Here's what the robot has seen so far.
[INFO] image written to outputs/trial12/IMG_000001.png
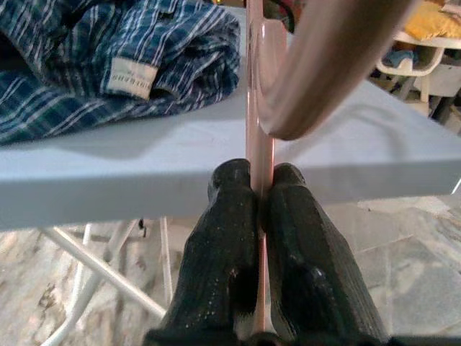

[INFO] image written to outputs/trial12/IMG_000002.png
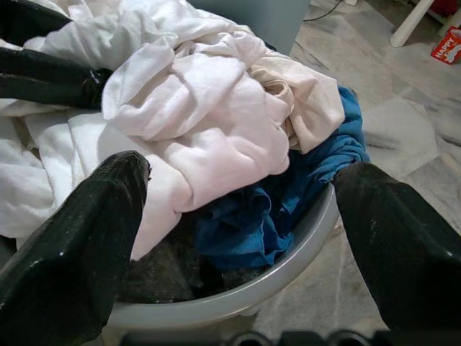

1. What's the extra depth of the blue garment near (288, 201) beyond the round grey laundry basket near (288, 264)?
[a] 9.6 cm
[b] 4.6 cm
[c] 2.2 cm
b
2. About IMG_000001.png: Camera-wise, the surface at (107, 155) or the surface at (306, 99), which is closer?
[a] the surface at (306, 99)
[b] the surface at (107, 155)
a
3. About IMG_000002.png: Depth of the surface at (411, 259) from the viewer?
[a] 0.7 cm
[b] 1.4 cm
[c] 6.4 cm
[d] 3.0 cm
c
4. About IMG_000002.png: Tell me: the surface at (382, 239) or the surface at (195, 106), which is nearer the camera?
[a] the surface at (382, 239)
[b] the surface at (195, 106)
a
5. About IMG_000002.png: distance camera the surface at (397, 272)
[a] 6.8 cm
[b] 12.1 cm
a
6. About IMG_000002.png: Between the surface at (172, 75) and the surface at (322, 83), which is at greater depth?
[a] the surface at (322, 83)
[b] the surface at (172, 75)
a
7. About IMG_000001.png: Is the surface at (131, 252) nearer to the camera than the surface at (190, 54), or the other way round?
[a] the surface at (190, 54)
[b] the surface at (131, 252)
a
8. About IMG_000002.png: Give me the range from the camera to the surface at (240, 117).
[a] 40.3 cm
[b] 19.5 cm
b
